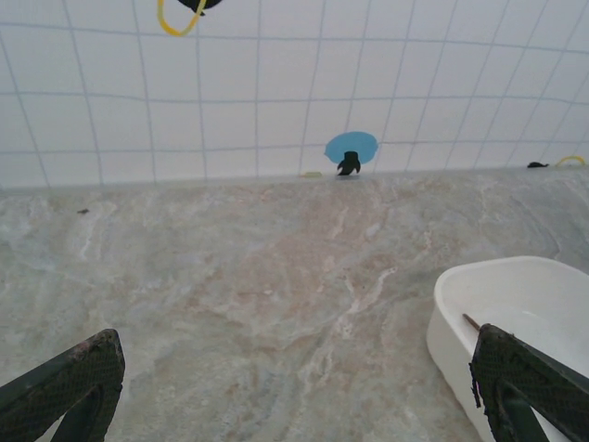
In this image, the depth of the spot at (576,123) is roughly 0.66 meters.
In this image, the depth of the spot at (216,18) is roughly 0.44 meters.
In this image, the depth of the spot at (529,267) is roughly 0.34 meters.
